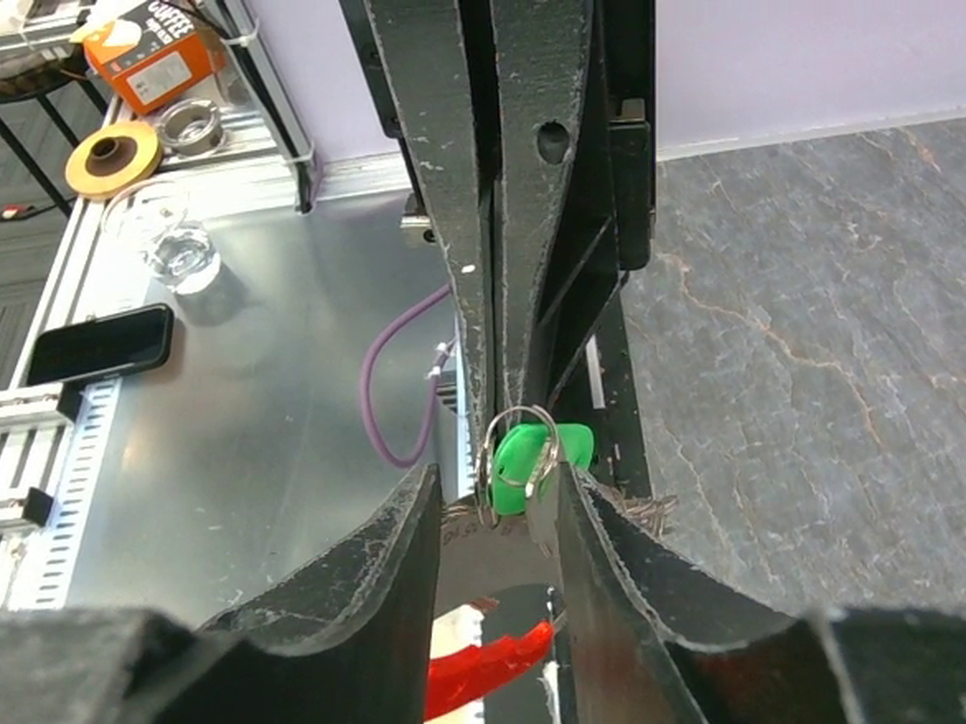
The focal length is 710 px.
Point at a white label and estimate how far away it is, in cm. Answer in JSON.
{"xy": [164, 75], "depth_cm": 89.5}
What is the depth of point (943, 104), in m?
0.761
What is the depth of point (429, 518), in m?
0.121
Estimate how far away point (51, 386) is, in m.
0.679
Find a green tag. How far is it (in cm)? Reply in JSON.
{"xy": [518, 452], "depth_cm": 16.4}
